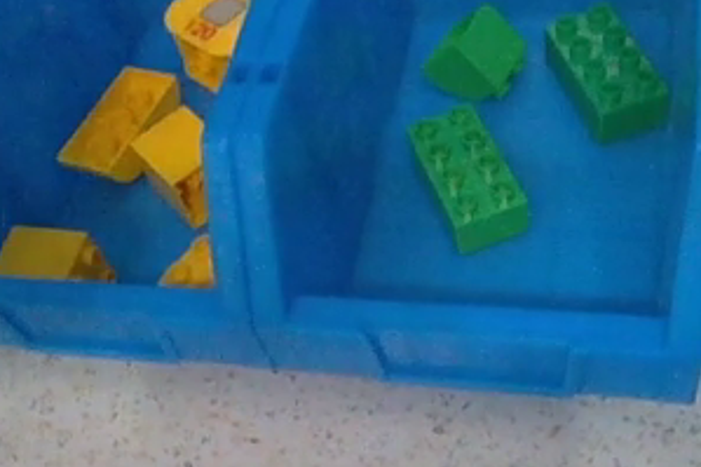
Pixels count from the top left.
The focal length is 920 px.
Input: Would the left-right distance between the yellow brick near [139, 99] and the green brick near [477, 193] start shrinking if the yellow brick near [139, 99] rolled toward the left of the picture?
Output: No.
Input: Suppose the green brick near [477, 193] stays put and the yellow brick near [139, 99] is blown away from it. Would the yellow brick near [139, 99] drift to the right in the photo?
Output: No.
